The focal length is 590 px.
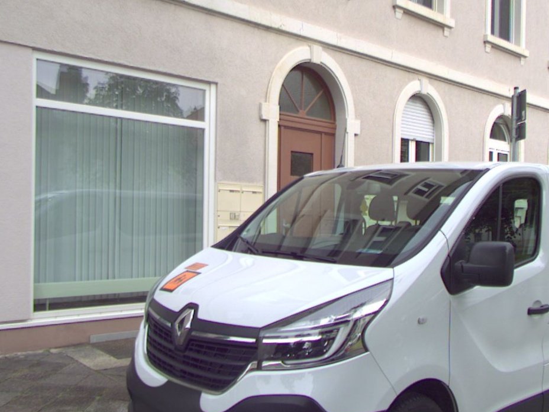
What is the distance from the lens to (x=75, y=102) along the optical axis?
6097 mm

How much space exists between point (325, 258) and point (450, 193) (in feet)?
2.73

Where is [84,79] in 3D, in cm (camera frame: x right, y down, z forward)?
(-214, -137, 653)

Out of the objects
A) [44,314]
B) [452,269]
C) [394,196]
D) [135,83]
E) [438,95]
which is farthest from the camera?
[438,95]

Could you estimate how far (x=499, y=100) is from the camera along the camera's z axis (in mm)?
11820

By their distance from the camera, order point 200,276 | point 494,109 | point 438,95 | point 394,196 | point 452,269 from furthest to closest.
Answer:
point 494,109 → point 438,95 → point 394,196 → point 200,276 → point 452,269

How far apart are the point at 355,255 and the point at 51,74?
179 inches

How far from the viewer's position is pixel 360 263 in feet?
10.00

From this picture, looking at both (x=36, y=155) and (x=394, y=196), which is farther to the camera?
(x=36, y=155)

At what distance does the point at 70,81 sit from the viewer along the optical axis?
21.1 feet

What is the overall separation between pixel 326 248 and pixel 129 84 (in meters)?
4.45

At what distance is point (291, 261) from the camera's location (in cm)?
323

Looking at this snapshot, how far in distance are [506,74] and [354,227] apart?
8297 millimetres

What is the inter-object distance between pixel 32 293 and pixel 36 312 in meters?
0.20

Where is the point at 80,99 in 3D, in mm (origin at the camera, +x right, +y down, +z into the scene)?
(-2175, -1144, 6488)

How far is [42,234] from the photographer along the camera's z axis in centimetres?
619

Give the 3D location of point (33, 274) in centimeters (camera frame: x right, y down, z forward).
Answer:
(-244, 66, 577)

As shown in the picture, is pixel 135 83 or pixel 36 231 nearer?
pixel 36 231

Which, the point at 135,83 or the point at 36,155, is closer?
the point at 36,155

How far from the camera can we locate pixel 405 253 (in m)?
2.94

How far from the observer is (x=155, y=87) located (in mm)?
7162

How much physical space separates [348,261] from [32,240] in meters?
4.12

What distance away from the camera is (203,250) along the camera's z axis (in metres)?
3.97
